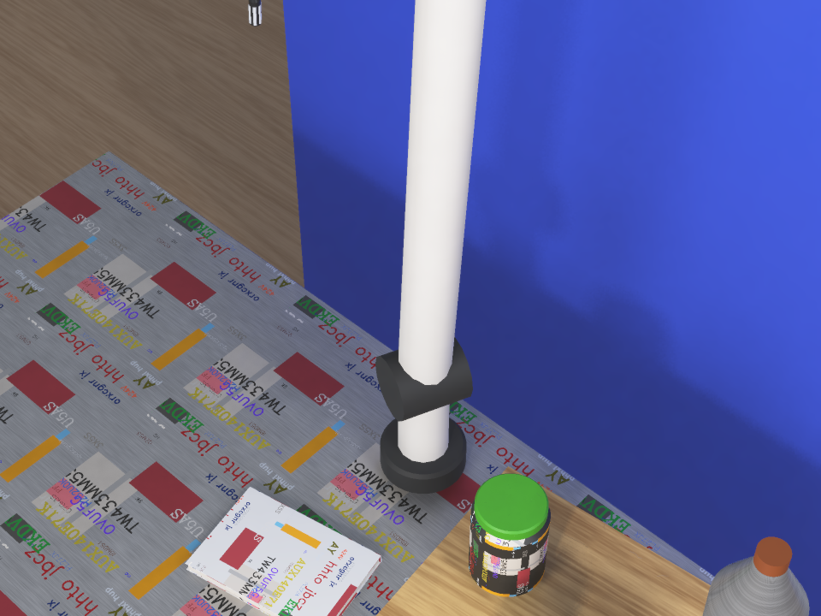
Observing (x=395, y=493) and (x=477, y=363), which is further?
(x=477, y=363)

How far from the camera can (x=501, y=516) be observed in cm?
156.0

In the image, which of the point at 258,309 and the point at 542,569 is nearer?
the point at 542,569

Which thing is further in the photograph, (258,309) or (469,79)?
(258,309)

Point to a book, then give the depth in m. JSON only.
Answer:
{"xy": [282, 559], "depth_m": 1.653}

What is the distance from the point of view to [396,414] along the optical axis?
164.4cm

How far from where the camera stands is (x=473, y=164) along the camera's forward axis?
215.0 centimetres

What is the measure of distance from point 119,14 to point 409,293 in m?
2.150

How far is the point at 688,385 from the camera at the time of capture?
6.846 ft

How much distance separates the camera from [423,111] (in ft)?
4.289

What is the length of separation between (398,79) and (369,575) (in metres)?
0.793

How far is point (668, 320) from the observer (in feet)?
6.690

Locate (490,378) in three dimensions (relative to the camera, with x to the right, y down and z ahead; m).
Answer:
(0.126, 0.112, 2.437)

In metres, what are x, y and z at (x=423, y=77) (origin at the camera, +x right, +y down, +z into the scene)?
(0.011, -0.191, 1.278)

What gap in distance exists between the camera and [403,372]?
160.7cm

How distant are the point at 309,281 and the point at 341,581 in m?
1.100

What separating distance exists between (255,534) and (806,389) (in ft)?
2.370

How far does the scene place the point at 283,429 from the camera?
5.871ft
